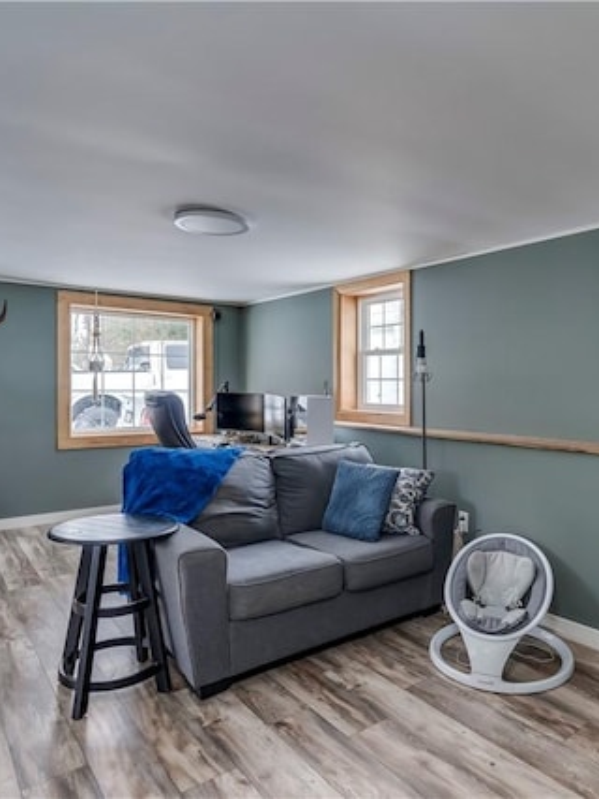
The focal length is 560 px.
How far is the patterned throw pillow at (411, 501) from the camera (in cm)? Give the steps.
Edge pixels: (415, 468), (399, 535)
Actual size ≈ 40.6 cm
Apparent size = √((415 - 399)² + (535 - 468)²) = 69 px
Depth = focal length × actual size / apparent size = 560 × 40.6 / 69 = 329.5 cm
